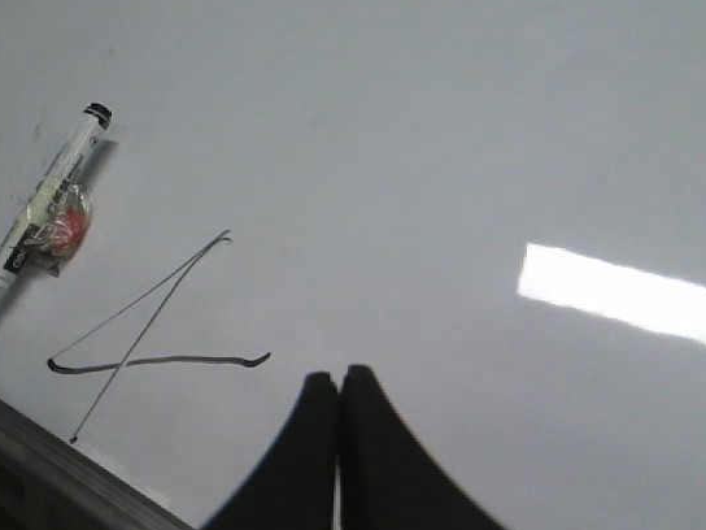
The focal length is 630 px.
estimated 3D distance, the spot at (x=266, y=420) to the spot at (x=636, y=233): 18cm
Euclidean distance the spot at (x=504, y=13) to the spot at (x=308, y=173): 14cm
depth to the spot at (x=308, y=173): 34cm
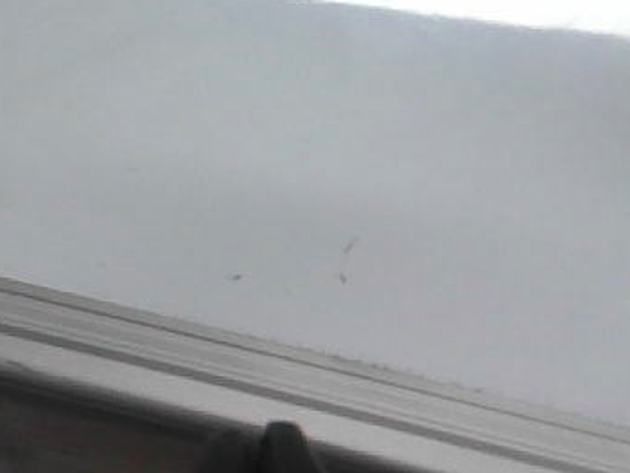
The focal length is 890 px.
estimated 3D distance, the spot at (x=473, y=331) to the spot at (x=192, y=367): 6cm
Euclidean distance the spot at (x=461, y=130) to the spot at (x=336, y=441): 8cm
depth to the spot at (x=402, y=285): 21cm
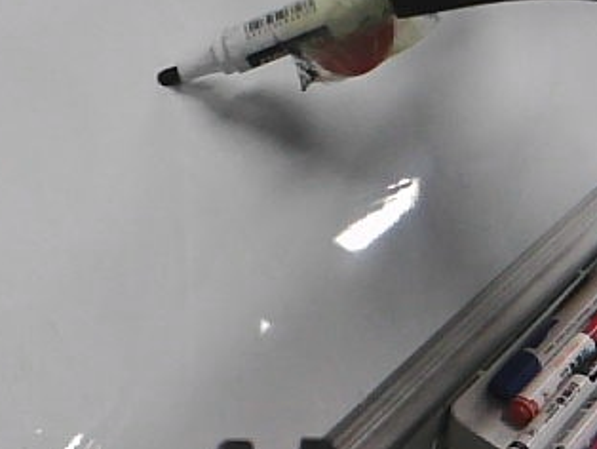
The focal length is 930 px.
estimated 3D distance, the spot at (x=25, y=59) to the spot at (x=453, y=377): 18cm
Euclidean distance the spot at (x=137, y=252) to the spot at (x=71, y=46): 6cm
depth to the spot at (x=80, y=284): 26cm
